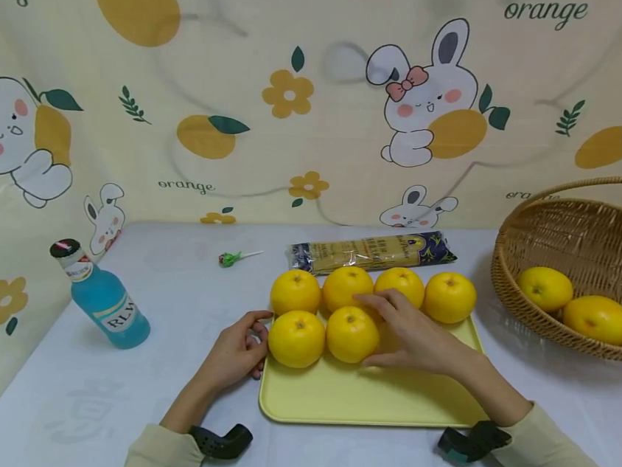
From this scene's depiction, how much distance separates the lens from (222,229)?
2.390 feet

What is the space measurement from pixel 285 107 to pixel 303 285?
0.918ft

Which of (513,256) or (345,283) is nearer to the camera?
(345,283)

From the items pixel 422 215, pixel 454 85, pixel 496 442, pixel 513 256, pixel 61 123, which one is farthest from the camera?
pixel 422 215

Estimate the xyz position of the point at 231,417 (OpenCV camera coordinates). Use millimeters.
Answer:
(-99, 255, 452)

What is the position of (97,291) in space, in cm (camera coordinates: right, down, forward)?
(-26.7, 8.0, 45.7)

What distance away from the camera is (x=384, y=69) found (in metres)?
0.44

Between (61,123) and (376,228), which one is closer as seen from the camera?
(61,123)

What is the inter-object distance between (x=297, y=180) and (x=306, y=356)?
1.043 ft

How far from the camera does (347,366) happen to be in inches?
19.14

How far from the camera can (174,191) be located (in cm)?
65.4

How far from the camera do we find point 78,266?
41.3 cm

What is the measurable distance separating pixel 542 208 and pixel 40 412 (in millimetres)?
803

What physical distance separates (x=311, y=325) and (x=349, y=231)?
0.28 m

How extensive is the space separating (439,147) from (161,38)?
405 millimetres

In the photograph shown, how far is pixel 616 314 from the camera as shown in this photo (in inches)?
17.41

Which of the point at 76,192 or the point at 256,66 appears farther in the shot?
the point at 76,192

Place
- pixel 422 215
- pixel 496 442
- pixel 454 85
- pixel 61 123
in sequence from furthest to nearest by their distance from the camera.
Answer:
pixel 422 215 → pixel 61 123 → pixel 454 85 → pixel 496 442

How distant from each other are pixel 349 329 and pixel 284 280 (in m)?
0.13

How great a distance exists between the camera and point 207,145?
545 mm

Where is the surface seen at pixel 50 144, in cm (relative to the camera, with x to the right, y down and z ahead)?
(-35.2, -13.4, 49.3)

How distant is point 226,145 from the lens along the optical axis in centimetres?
54.5

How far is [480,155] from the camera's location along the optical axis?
1.784 ft
